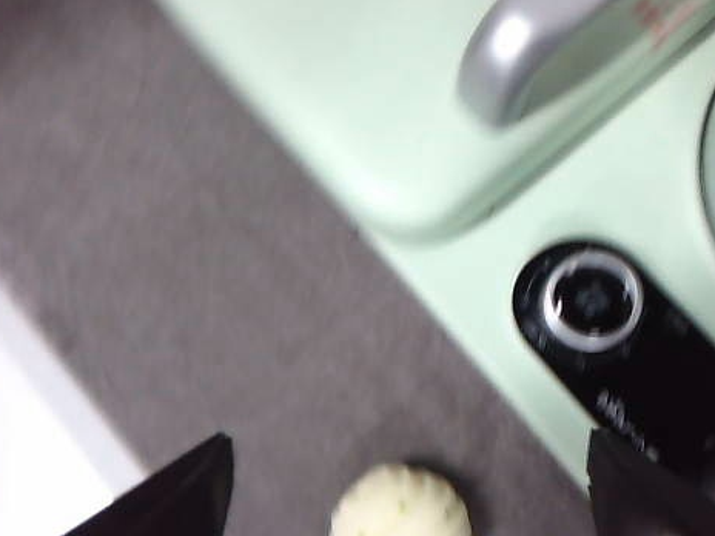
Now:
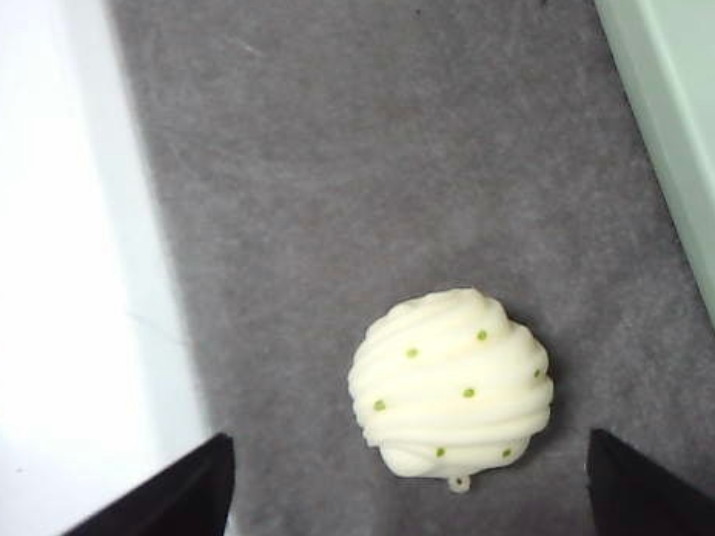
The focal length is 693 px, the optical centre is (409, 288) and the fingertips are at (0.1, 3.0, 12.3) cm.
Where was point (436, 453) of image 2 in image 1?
out of view
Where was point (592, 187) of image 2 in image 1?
[442, 351]
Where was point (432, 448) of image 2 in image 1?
out of view
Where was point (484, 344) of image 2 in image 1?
[405, 512]
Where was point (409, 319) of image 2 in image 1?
[354, 507]
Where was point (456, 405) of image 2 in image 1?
out of view
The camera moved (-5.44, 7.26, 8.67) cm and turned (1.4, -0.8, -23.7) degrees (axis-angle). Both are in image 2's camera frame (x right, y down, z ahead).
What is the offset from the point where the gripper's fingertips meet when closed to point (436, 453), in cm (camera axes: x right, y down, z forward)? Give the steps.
In image 1: out of view, so can't triangulate
Estimated depth ≈ 18.4 cm
Right of the camera = (x - centre x) × depth / focal length = (436 - 409) × 18.4 / 693 = 0.7 cm
Down from the camera = (y - centre y) × depth / focal length = (453 - 288) × 18.4 / 693 = 4.4 cm
Offset = (right, down, depth) - fingertips = (0.7, 4.4, 18.4) - (0.1, 3.0, 12.3) = (0.6, 1.4, 6.1) cm
Between the fingers? no
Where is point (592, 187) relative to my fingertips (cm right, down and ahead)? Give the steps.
In image 1: (442, 351)
Lens distortion: small
Corrected for the turn = (442, 351) rotated by (-1.4, 0.8, 23.7) degrees = (420, 378)
Parallax in y = 378 - 187 = 191 px
Pixels from centre = 378 - 288 = 90 px
Depth = (focal length × move down - pixels from centre × move ahead) / parallax = (693 × 7.26 - 90 × 8.67) / 191 = (5031.18 - 780.3) / 191 = 4250.88 / 191 = 22.3 cm
Right of the camera = (x - centre x) × depth / focal length = (592 - 409) × 22.3 / 693 = 5.9 cm
Down from the camera = (y - centre y) × depth / focal length = (187 - 288) × 22.3 / 693 = -3.3 cm
Offset = (right, down, depth) - fingertips = (5.9, -3.3, 22.3) - (0.1, 3.0, 12.3) = (5.8, -6.3, 10.0) cm
Between the fingers? no
